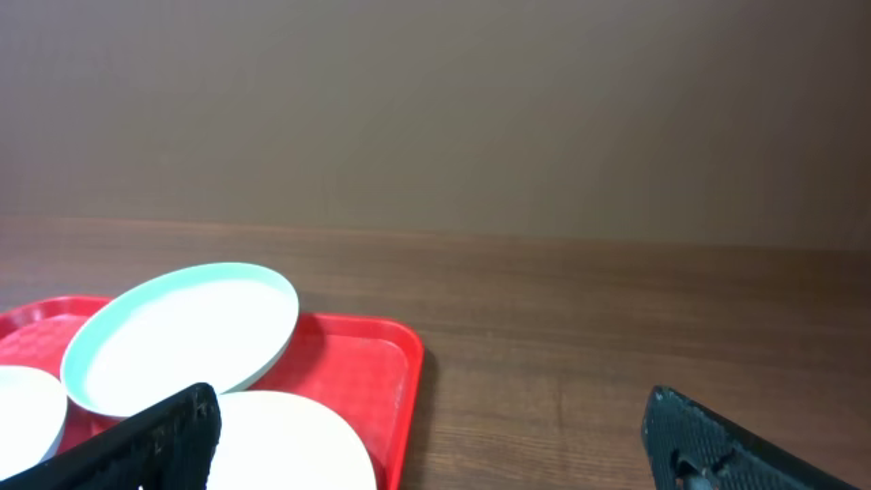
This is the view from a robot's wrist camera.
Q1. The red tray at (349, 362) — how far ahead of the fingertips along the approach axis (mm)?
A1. Around 230 millimetres.

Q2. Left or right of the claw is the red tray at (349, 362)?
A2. Left.

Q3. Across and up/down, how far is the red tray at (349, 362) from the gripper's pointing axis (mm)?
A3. Left by 72 millimetres, then down by 180 millimetres.

